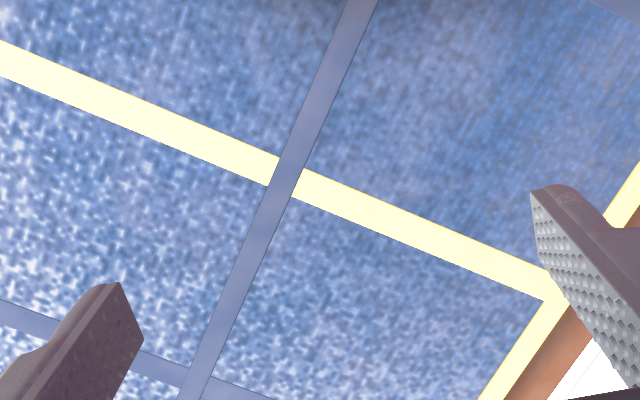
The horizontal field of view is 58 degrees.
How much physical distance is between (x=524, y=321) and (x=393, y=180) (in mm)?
117

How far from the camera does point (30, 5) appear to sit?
0.909ft

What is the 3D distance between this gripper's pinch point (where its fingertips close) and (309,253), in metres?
0.17

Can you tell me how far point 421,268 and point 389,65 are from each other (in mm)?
114

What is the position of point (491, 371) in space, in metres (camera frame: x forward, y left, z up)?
(0.347, -0.103, -0.103)

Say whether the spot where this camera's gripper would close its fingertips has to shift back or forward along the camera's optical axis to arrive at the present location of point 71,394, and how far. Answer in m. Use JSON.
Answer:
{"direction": "back", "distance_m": 0.030}

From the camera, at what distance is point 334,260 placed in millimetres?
323

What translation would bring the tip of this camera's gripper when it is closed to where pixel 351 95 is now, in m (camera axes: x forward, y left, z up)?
(0.134, -0.015, 0.071)

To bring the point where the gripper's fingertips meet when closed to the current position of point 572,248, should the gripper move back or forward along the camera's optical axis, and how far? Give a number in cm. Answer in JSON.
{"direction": "back", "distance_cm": 3.6}

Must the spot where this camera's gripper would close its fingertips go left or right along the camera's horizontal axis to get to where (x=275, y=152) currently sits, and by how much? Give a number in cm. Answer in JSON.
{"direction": "left", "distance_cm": 2.4}

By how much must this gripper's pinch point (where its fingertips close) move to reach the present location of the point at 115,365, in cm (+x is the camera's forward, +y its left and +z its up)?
(-0.9, 5.3, -2.3)

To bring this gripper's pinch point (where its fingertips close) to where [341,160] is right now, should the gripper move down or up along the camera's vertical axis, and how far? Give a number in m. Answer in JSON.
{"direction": "up", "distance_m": 0.039}

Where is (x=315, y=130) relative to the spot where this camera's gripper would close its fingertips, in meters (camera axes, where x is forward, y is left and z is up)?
(0.139, 0.003, 0.054)

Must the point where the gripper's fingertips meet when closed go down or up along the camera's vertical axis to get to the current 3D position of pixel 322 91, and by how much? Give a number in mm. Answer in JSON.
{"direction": "up", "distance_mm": 73}

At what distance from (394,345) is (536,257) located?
0.315 ft

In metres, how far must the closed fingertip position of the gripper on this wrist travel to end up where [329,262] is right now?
0.17

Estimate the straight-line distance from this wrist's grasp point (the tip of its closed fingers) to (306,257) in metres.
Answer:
0.17

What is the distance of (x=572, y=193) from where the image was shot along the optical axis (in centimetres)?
13.6

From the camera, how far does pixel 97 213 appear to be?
0.32 meters

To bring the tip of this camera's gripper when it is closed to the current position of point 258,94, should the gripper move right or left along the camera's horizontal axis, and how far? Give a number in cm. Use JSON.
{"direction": "left", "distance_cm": 3.2}
